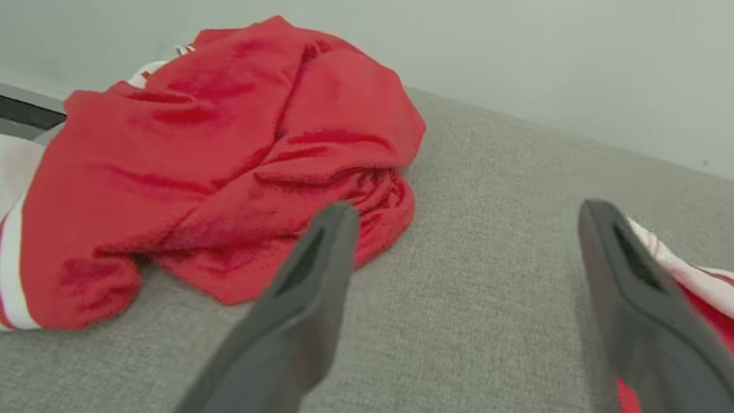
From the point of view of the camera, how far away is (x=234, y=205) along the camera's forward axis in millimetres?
236

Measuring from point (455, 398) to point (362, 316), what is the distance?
5.2cm

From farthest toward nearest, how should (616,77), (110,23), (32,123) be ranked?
1. (32,123)
2. (110,23)
3. (616,77)

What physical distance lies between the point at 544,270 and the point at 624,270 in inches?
7.84

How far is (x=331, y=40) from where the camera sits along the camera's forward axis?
348mm

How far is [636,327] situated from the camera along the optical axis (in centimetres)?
7.6

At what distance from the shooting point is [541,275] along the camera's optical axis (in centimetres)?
27.0

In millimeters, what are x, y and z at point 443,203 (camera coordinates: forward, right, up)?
(310, 43, 2)

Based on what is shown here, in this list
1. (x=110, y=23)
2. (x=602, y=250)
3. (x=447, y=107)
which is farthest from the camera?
(x=110, y=23)

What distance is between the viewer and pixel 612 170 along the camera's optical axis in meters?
0.38

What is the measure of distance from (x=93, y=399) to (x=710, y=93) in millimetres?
710

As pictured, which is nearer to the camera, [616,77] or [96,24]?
[616,77]

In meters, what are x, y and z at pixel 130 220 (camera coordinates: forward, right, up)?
(0.228, -0.089, -0.005)

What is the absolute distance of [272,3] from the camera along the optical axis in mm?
731

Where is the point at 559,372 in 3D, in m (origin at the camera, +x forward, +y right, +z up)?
(0.226, 0.080, -0.069)

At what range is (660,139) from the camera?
2.258ft

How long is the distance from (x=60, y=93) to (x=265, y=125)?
29.95 inches

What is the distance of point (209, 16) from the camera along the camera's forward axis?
765 mm

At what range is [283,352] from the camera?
7.7 centimetres

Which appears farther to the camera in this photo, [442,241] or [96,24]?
[96,24]

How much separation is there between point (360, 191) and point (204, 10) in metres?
0.60

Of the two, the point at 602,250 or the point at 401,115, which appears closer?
the point at 602,250

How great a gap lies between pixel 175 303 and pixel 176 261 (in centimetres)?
1.7
